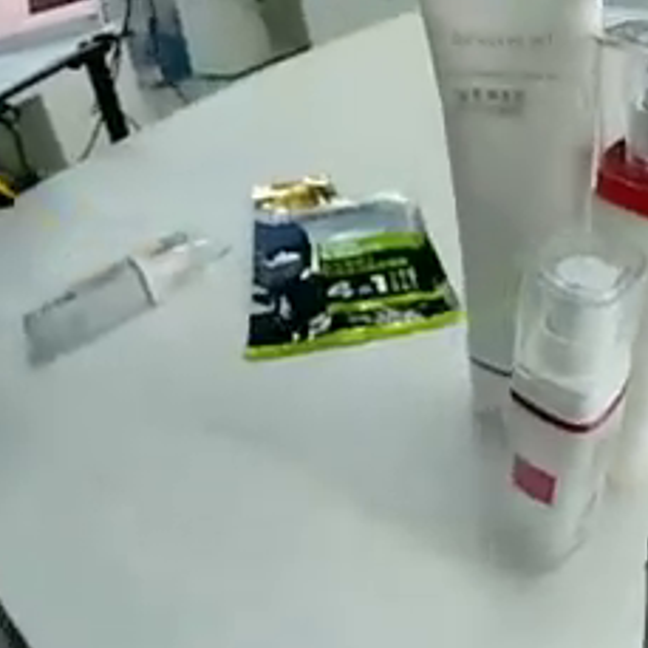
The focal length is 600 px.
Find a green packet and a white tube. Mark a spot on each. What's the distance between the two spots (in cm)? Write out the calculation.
Green packet: pixel (349, 273), depth ≈ 36.6 cm
White tube: pixel (513, 18), depth ≈ 15.7 cm
Gap across the image ≈ 7.7 cm
Depth gap = 36.6 - 15.7 = 20.9 cm
Straight-line distance = √(gap across the image² + depth gap²) = √(7.7² + 20.9²) = 22.3 cm
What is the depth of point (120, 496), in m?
0.260
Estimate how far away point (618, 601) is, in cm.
17.0
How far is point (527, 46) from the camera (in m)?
0.159
